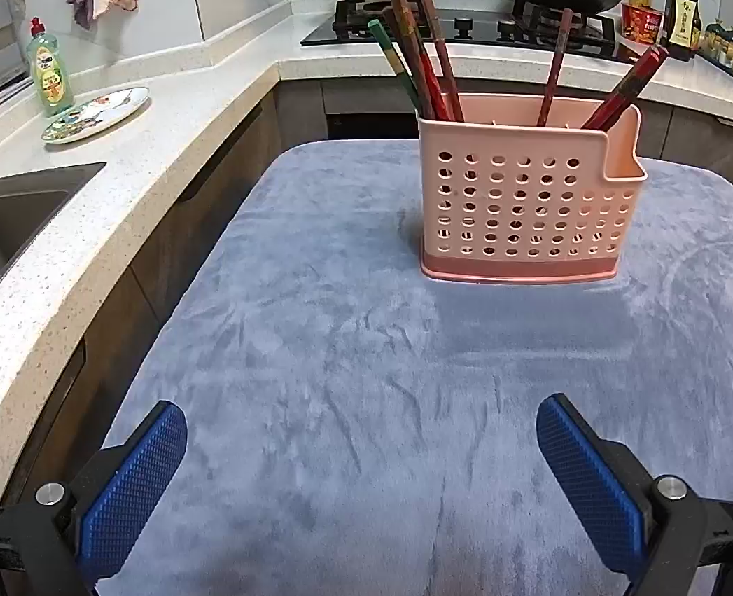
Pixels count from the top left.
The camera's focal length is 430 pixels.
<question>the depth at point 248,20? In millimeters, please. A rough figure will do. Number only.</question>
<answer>837</answer>
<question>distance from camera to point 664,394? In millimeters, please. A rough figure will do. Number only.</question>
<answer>263</answer>
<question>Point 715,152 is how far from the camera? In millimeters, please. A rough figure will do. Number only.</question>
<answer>682</answer>
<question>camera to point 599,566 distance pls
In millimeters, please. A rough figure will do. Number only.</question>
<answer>191</answer>
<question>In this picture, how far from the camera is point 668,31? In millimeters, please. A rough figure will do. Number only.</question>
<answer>749</answer>
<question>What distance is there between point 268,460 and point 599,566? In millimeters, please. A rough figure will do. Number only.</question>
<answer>222</answer>
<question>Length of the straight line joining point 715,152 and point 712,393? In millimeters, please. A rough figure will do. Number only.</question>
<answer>768</answer>
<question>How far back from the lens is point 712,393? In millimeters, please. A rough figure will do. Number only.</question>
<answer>253</answer>
